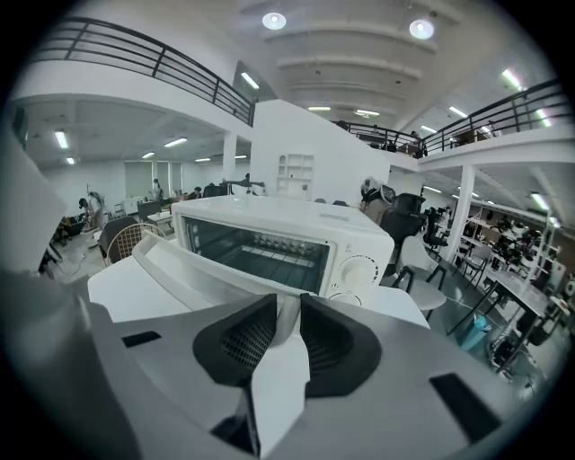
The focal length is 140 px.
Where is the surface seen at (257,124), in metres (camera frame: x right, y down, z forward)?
(-0.876, -3.077, 3.333)

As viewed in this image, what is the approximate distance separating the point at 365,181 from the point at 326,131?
1.69m

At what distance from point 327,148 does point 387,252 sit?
383.6 cm

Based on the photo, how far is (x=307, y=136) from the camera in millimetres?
3177

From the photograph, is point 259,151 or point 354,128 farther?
point 354,128

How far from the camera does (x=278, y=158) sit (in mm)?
3502

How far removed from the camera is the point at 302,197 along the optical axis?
3.67 m

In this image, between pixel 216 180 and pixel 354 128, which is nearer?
pixel 354 128

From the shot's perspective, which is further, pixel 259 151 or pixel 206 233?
pixel 259 151

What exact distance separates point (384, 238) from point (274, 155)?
3.97m

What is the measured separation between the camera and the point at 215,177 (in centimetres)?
644.5

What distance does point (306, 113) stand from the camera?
299.6cm

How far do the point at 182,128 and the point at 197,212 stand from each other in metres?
4.36

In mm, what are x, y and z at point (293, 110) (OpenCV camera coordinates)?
(165, -3309, 3030)

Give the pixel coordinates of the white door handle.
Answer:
(287, 310)

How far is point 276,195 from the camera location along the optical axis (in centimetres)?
379.8

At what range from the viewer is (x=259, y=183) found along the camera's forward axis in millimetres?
3523

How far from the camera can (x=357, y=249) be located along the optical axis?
161 mm
